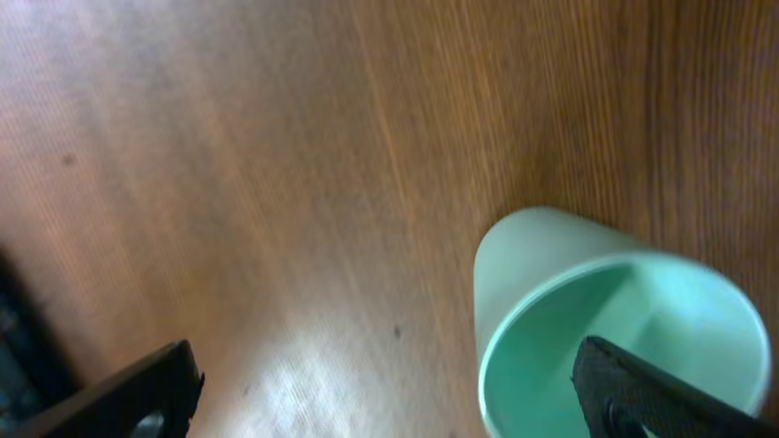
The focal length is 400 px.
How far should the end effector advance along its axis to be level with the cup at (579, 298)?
Approx. 2.8 inches.
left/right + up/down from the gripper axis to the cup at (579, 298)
Move the gripper 3.3 inches to the right and 1.4 inches down.
